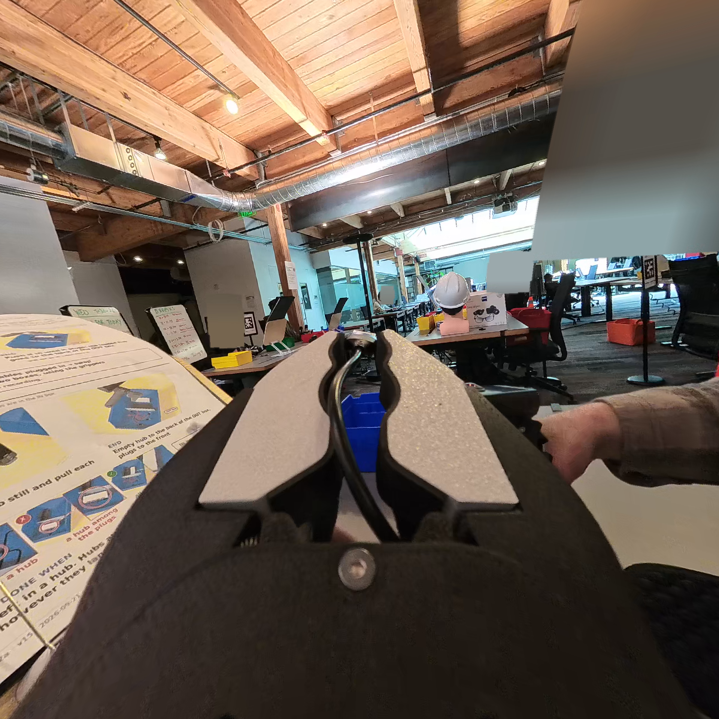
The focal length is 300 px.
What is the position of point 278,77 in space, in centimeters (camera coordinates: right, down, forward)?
(-73.9, -257.0, 274.8)

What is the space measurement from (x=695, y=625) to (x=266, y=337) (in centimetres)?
277.9

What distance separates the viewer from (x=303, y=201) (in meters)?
4.77

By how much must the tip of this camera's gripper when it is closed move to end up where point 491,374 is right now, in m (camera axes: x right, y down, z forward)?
(1.231, 0.149, 2.672)

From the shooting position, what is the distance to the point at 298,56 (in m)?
2.88

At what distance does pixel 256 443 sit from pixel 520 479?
2.44 inches

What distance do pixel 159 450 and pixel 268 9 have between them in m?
3.60

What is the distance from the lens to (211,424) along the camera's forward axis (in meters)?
0.08

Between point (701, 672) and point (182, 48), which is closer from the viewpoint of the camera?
point (701, 672)

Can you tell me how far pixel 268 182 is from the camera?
4.46 m

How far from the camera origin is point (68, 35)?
2.33 meters

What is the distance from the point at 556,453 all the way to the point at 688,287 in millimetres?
2858

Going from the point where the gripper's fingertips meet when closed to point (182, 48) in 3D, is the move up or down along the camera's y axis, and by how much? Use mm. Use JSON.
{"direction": "up", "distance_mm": 2670}

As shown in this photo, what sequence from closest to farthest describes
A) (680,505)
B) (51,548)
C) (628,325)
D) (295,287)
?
(51,548) < (680,505) < (628,325) < (295,287)

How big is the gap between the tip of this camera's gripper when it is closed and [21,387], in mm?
340

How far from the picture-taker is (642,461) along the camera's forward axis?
0.976 feet

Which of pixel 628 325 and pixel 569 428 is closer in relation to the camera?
pixel 569 428

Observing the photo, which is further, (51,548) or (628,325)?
(628,325)

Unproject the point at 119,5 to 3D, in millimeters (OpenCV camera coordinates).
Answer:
(-1740, -2569, 2188)

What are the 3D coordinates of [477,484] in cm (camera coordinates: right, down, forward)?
(2.6, 2.7, 6.6)

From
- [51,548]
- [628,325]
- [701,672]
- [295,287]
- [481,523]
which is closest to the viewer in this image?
[481,523]

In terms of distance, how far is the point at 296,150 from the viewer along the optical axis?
13.806 ft

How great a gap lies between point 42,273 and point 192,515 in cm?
513.8

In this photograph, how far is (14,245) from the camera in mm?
3316

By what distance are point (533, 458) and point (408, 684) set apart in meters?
0.05

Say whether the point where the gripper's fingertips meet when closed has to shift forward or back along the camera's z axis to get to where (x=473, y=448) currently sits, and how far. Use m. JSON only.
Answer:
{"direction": "back", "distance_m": 0.069}

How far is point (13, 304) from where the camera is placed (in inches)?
128.12
